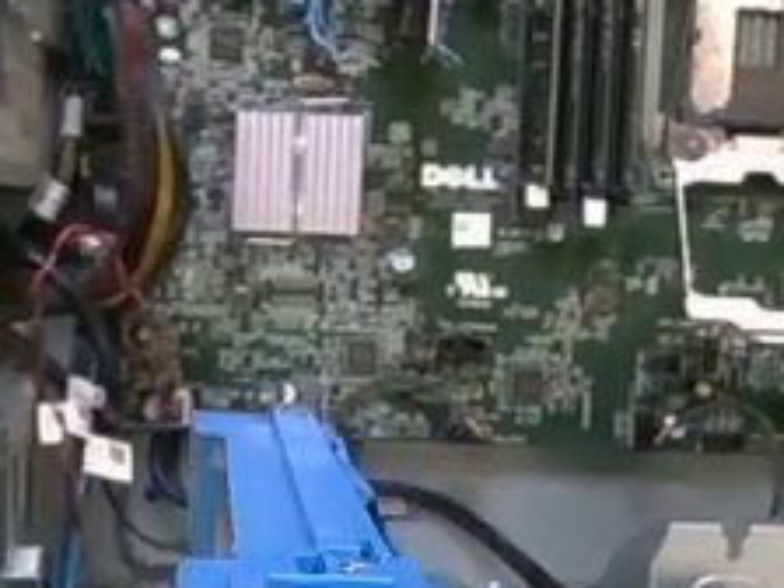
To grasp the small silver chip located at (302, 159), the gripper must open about 45 mm.
